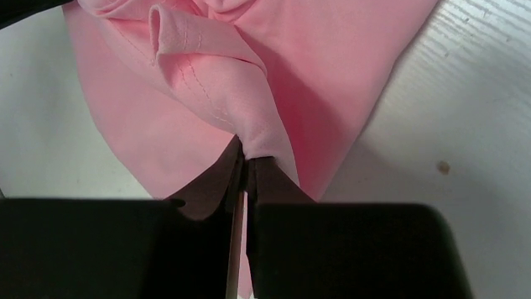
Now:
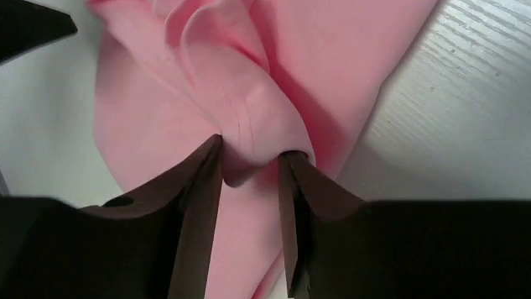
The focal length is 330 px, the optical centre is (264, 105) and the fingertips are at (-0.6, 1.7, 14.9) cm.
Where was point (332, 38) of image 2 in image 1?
[350, 15]
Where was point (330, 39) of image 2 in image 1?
[348, 16]
